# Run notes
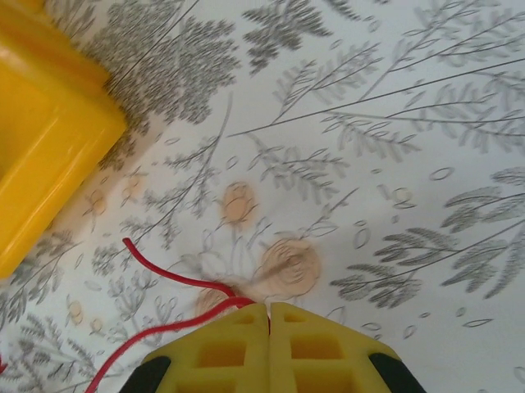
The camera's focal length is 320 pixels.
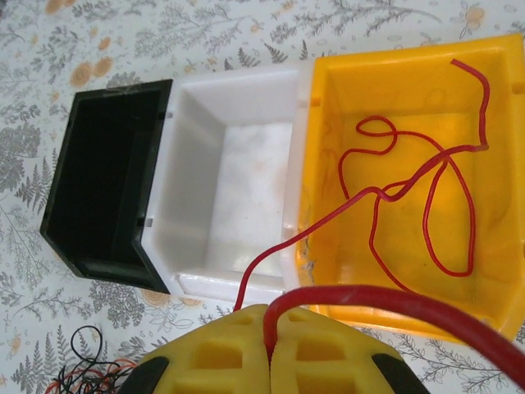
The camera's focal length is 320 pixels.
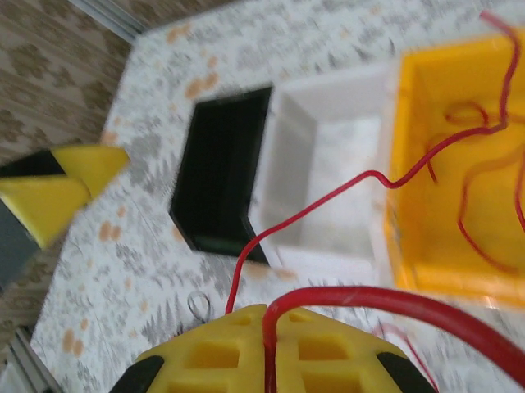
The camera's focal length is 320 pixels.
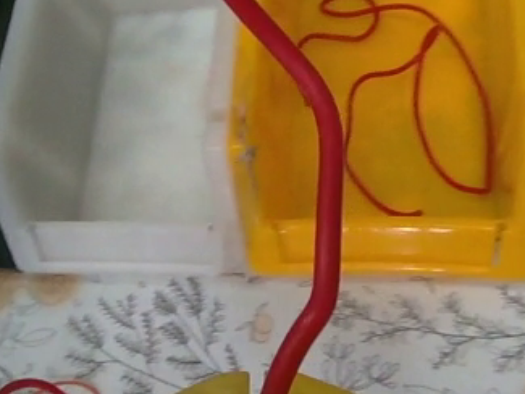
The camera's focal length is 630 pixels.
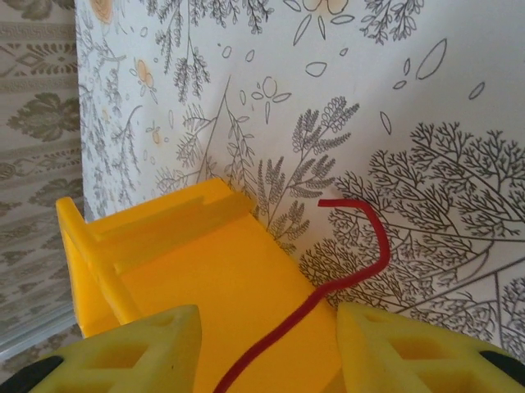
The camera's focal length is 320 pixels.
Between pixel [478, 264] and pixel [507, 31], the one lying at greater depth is pixel [478, 264].
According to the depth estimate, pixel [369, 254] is 12.1 cm from the camera.
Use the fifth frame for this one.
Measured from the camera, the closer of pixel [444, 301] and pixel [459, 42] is pixel [459, 42].
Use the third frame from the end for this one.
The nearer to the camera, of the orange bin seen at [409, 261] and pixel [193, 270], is the orange bin seen at [409, 261].
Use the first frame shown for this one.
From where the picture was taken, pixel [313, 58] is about 14.4 cm away.
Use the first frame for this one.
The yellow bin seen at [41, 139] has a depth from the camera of 14.4 cm.
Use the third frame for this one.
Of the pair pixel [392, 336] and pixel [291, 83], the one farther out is pixel [291, 83].
